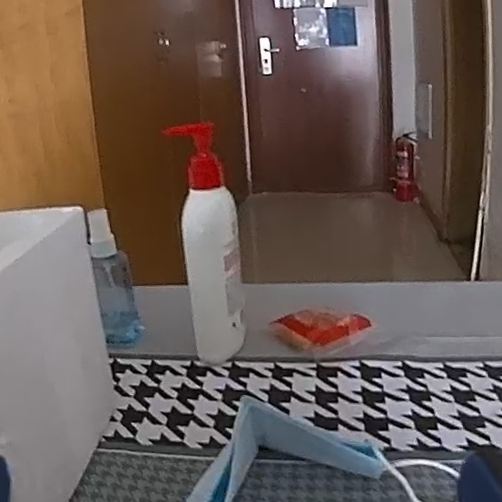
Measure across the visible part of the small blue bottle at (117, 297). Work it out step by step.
True span ≈ 13.0 cm
Opposite edges: (100, 210), (127, 345)
Span in pixels = √((127 - 100)² + (345 - 210)²) = 138 px
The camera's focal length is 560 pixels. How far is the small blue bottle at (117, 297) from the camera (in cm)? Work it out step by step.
Distance = focal length × true span / span in pixels = 560 × 13.0 / 138 = 52.8 cm
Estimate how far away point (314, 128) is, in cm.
376.0
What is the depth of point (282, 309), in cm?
56.1
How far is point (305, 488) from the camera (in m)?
0.328
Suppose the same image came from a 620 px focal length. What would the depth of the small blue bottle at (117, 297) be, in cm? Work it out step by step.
Distance = focal length × true span / span in pixels = 620 × 13.0 / 138 = 58.4 cm
